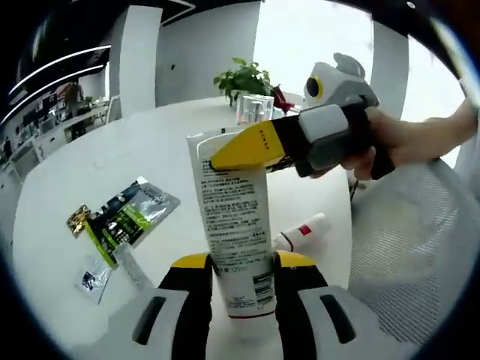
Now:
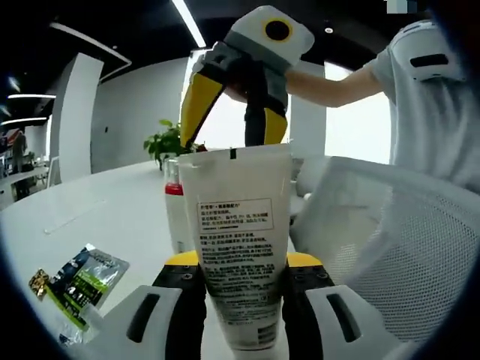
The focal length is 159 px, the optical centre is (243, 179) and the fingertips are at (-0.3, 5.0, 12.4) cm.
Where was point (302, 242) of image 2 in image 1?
[361, 215]
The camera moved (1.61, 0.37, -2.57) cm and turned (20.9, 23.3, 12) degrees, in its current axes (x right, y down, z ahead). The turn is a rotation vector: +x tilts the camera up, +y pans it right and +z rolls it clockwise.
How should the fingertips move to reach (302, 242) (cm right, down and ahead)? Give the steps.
Same point in image 1: (361, 215)
Lens distortion: too large to triangulate
Estimated depth ≈ 28.8 cm
Right of the camera ≈ 12.0 cm
Down from the camera ≈ 12.7 cm
Offset = (right, down, depth) - fingertips = (12.0, 12.7, 28.8) - (-0.3, 5.0, 12.4) = (12.3, 7.7, 16.4) cm
Between the fingers? no
